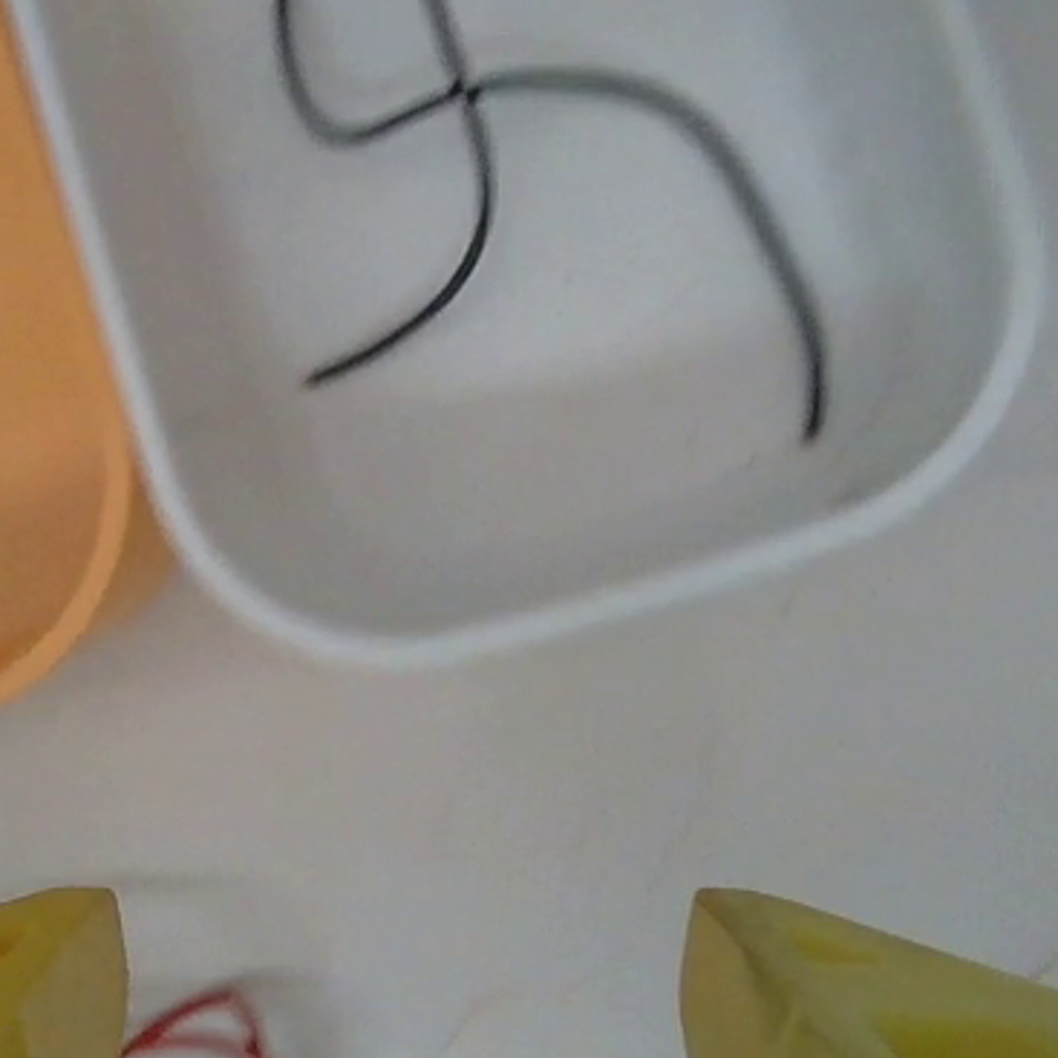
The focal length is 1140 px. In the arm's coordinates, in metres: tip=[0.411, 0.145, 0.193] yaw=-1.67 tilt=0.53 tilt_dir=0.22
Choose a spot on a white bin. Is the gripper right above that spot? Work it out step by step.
White bin: pixel (428, 632)
Going straight down, the gripper lands at: (536, 708)
Error right in the picture ≈ -0.016 m
Error up in the picture ≈ 0.021 m
Picture right, in the arm's axes = (cos(yaw), sin(yaw)) = (cos(-1.67), sin(-1.67)) = (-0.099, -0.995)
Picture up, in the arm's axes = (-sin(yaw), cos(yaw)) = (0.995, -0.099)
Move = error right × picture right + error up × picture up = -0.016 × (-0.099, -0.995) + 0.021 × (0.995, -0.099) = (0.022, 0.014) m
Goal = tip + move = (0.411, 0.145) + (0.022, 0.014) = (0.433, 0.159) m
Length of the move = √(0.022² + 0.014²) = 0.026 m
Lined up (within 0.02 m)? 0.026 ≥ 0.02, so no
